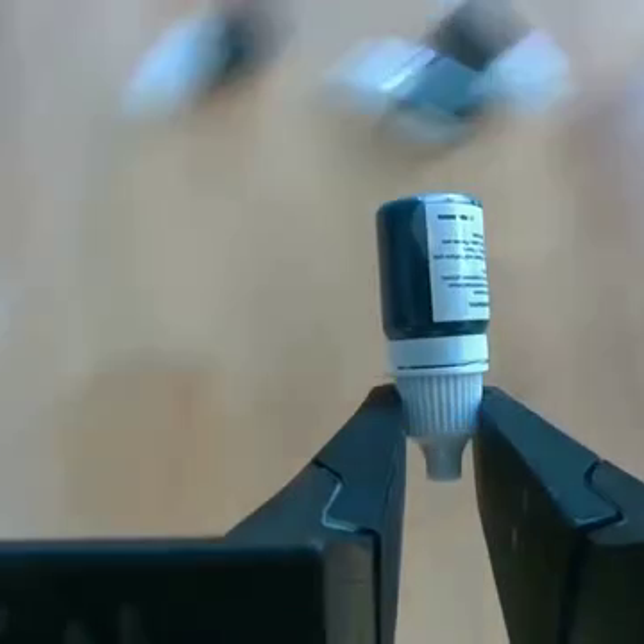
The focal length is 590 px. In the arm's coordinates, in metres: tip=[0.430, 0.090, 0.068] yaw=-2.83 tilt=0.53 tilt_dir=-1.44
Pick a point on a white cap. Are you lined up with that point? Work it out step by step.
White cap: at (439, 365)
Spot straight below the gripper: (451, 419)
Error right in the image ≈ -0.005 m
Error up in the image ≈ 0.009 m
Image right, in the arm's axes = (cos(yaw), sin(yaw)) = (cos(-2.83), sin(-2.83)) = (-0.952, -0.307)
Image up, in the arm's axes = (-sin(yaw), cos(yaw)) = (0.307, -0.952)
Move = error right × image right + error up × image up = -0.005 × (-0.952, -0.307) + 0.009 × (0.307, -0.952) = (0.008, -0.007) m
Target = tip + move = (0.430, 0.090) + (0.008, -0.007) = (0.438, 0.083) m
Distance to move = √(0.008² + (-0.007)²) = 0.011 m
Lined up (within 0.02 m)? 0.011 < 0.02, so yes
